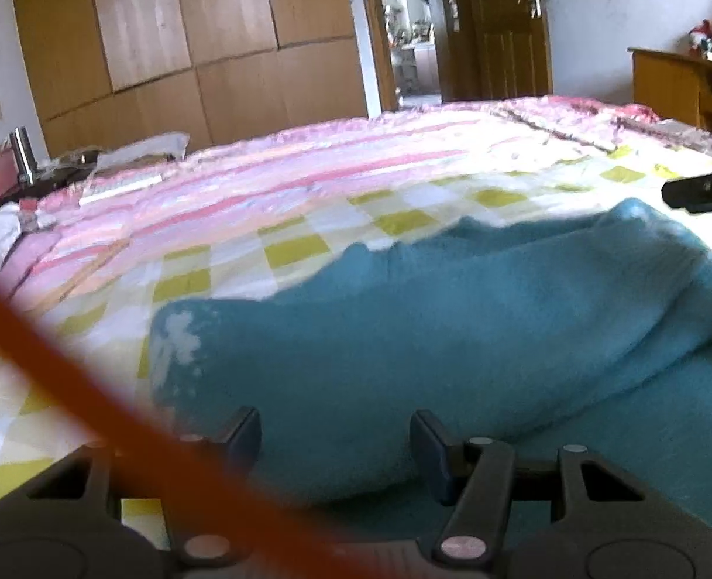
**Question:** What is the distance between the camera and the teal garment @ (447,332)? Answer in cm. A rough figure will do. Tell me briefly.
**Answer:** Measured from the camera, the teal garment @ (447,332) is 23 centimetres away.

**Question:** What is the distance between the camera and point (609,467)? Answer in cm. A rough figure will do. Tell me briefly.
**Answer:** Measured from the camera, point (609,467) is 8 centimetres away.

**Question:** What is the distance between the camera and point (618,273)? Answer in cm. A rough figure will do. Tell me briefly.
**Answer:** Measured from the camera, point (618,273) is 25 centimetres away.

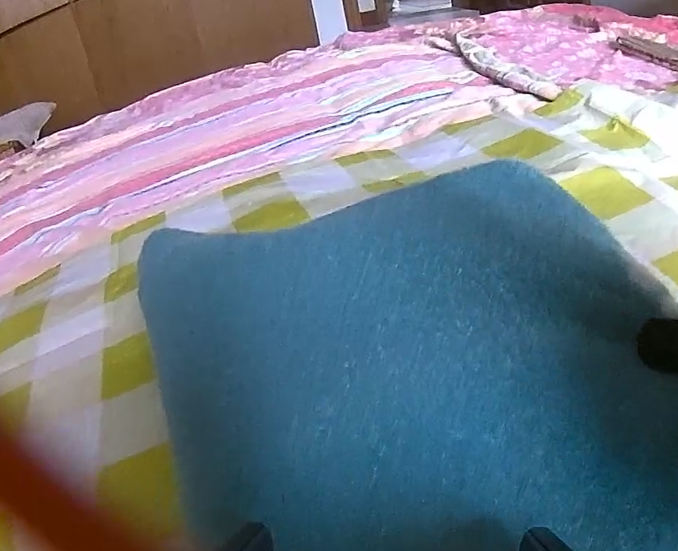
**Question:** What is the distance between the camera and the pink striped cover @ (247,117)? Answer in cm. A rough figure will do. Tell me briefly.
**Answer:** Measured from the camera, the pink striped cover @ (247,117) is 79 centimetres away.

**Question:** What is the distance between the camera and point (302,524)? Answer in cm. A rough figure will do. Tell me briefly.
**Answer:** Measured from the camera, point (302,524) is 16 centimetres away.

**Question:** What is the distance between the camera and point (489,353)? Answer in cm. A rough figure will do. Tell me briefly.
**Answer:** Measured from the camera, point (489,353) is 20 centimetres away.

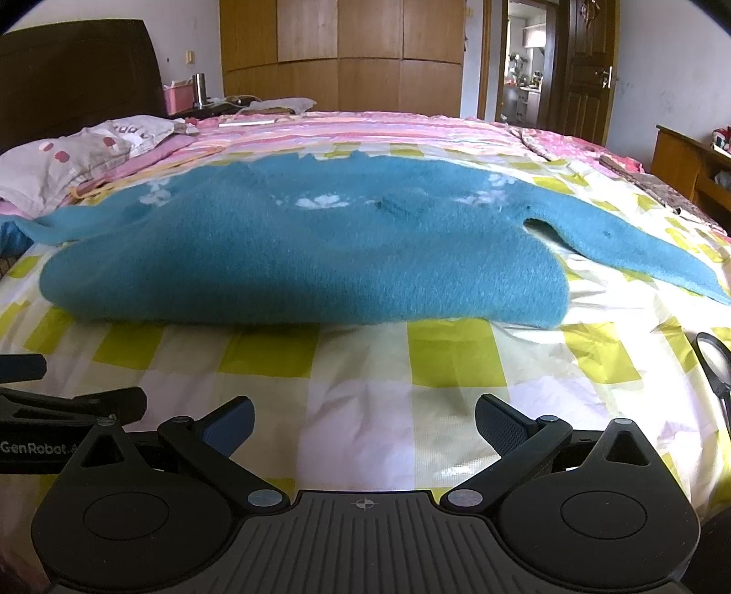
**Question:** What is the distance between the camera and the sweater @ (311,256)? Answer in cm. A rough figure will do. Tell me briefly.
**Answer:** Measured from the camera, the sweater @ (311,256) is 18 centimetres away.

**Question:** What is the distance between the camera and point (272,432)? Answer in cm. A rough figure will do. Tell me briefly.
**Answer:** Measured from the camera, point (272,432) is 15 centimetres away.

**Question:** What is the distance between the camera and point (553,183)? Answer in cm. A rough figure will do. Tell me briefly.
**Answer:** Measured from the camera, point (553,183) is 45 centimetres away.

